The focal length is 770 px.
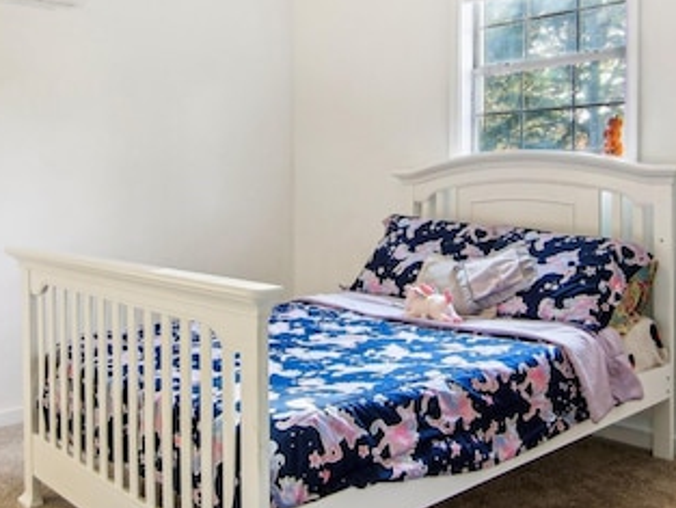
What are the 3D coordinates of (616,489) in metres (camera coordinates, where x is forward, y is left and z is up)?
(2.74, -0.96, -0.80)

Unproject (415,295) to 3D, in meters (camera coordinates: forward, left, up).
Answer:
(2.97, -0.30, -0.15)

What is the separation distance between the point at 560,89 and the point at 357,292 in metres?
1.28

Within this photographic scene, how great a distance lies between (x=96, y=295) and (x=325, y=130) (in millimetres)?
2306

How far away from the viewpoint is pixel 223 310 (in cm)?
177

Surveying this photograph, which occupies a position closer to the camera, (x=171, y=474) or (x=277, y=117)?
(x=171, y=474)

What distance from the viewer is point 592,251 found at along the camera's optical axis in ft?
9.50

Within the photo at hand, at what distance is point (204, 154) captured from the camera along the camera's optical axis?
13.6 ft

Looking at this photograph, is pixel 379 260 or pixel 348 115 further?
pixel 348 115

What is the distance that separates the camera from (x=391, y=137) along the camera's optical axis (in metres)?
3.99

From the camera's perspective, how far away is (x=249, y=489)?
5.58 feet

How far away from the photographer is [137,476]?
2.10 meters

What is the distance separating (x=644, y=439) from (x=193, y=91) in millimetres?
2719

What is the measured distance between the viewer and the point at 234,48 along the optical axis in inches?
167

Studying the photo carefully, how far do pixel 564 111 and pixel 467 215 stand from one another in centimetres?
64

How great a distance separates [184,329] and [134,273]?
0.24 meters

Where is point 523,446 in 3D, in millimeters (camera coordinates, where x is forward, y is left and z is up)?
(2308, -542, -553)

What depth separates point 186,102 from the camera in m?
4.05

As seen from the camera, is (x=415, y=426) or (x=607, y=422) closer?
(x=415, y=426)

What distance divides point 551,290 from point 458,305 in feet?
1.18

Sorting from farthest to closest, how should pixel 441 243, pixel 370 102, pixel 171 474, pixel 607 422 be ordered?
1. pixel 370 102
2. pixel 441 243
3. pixel 607 422
4. pixel 171 474

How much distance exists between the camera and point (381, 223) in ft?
13.4

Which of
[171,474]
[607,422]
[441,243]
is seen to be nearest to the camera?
[171,474]
